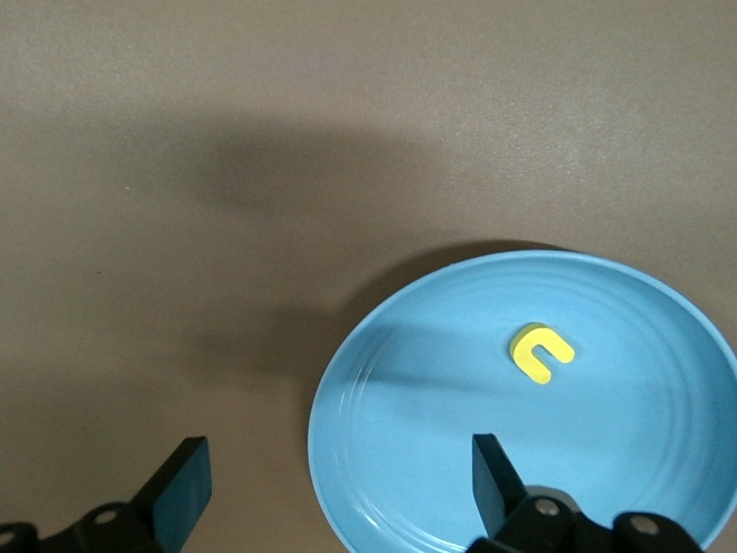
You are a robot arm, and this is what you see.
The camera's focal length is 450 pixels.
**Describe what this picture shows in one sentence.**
A blue plate with a small yellow curved piece on it sits on a brownish surface, with two black gripper fingers reaching in from the bottom of the view.

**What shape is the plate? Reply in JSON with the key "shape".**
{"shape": "round"}

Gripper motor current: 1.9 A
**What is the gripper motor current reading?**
The gripper motor current is 1.9 A.

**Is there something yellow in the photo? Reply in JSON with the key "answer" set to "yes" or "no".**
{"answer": "yes"}

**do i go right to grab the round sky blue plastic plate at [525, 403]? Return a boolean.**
true

